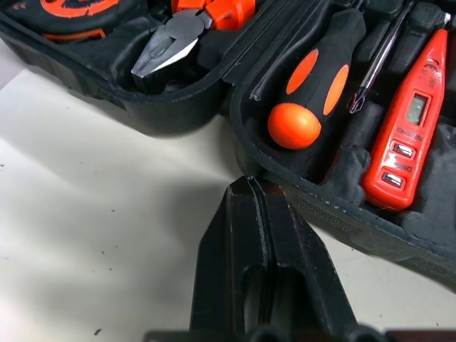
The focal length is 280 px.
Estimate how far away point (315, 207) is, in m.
0.10
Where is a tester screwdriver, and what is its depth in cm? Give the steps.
Position in the image: (407, 128)
Opposite edges: (388, 110), (436, 126)
Span in the image = √((436 - 388)² + (126 - 110)²) = 51 px
Actual span ≈ 1.8 cm
Distance = focal length · actual span / span in the image = 280 · 1.8 / 51 = 9.9 cm
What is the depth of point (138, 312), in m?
0.09
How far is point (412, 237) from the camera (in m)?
0.09
